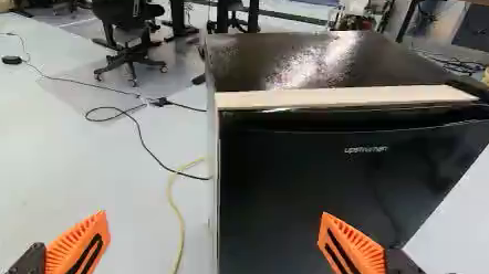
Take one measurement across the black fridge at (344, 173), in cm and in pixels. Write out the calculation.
Physical size: about 46.0 cm
Edge pixels: (215, 179), (469, 168)
Size in pixels = sqrt((469 - 215)^2 + (179 - 168)^2) = 254 px
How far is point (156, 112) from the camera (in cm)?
194.3
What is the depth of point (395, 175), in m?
0.464
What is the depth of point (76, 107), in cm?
200.1
